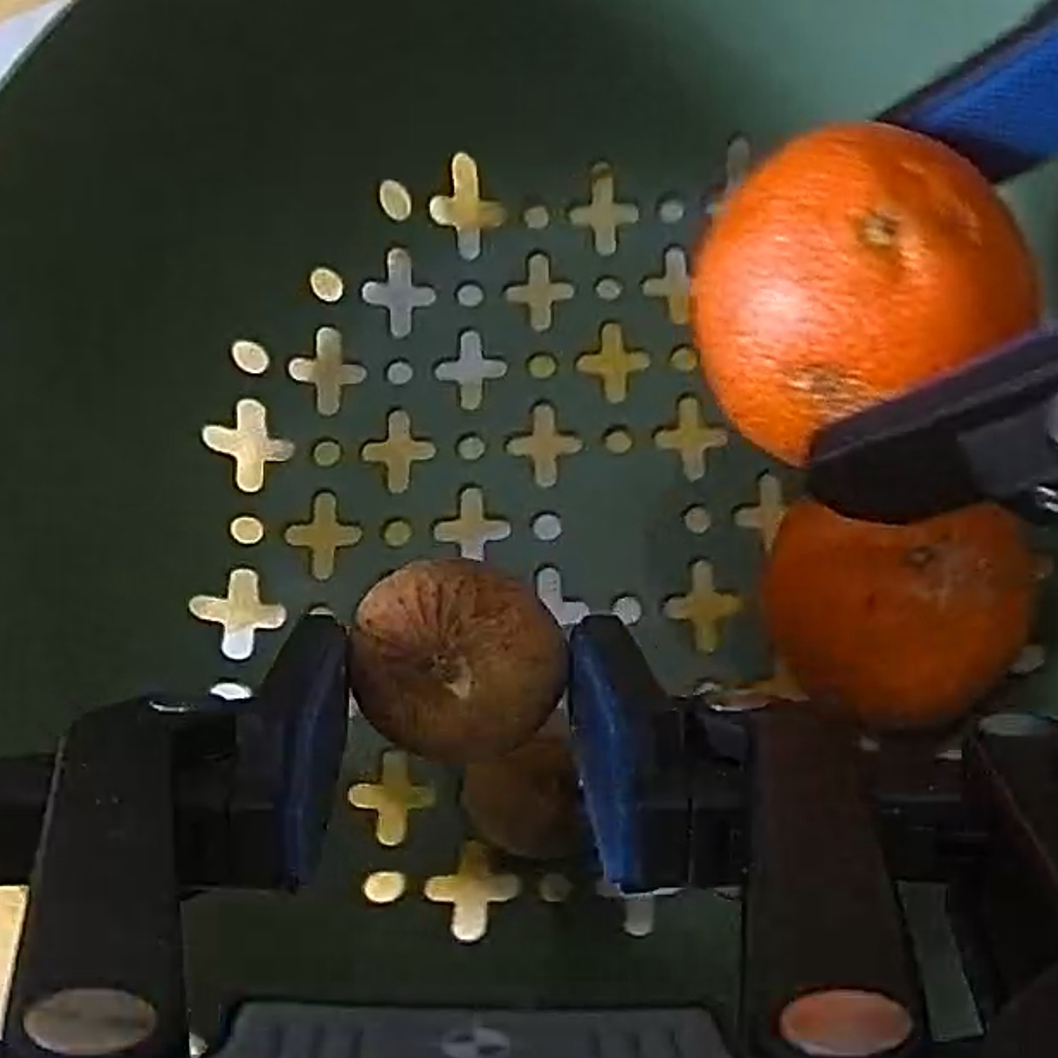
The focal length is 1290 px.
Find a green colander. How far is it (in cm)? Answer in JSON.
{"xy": [289, 286], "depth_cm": 23.9}
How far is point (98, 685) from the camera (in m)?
0.177
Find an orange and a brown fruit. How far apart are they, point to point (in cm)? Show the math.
Orange: pixel (862, 262), depth ≈ 14.6 cm
Brown fruit: pixel (461, 651), depth ≈ 15.1 cm
Gap in the image plane ≈ 6.6 cm
Depth gap = 15.1 − 14.6 = 0.5 cm
Straight-line distance = √(gap in the image plane² + depth gap²) = √(6.6² + 0.5²) = 6.6 cm
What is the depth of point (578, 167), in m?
0.250
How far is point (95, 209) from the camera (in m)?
0.197
